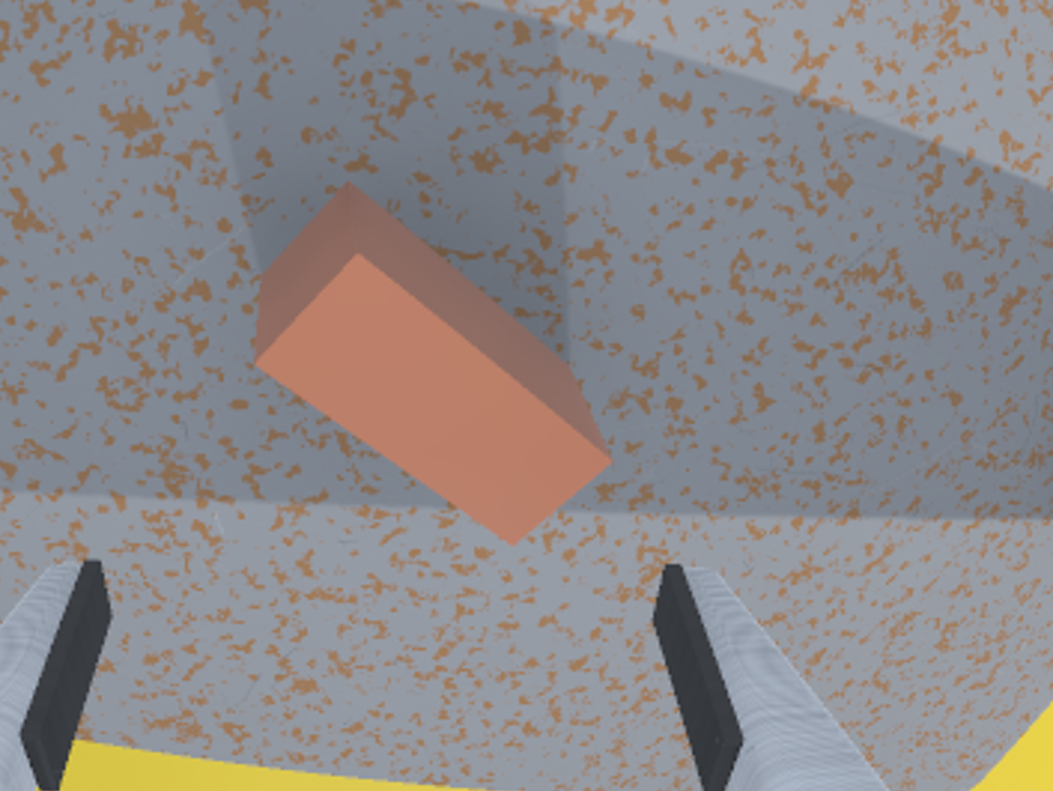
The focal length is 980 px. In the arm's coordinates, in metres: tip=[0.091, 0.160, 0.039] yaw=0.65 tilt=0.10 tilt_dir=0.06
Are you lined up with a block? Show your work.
Block: pixel (425, 368)
Where the gripper would land: (358, 368)
Error right in the image ≈ 0.011 m
Error up in the image ≈ -0.001 m
Image right, in the arm's axes = (cos(yaw), sin(yaw)) = (cos(0.65), sin(0.65)) = (0.796, 0.605)
Image up, in the arm's axes = (-sin(yaw), cos(yaw)) = (-0.605, 0.796)
Move = error right * image right + error up * image up = 0.011 * (0.796, 0.605) + (-0.001) * (-0.605, 0.796) = (0.009, 0.006) m
New position = tip + move = (0.091, 0.160) + (0.009, 0.006) = (0.100, 0.166) m
Length of the move = sqrt(0.009^2 + 0.006^2) = 0.011 m
Lined up (within 0.02 m)? 0.011 < 0.02, so yes
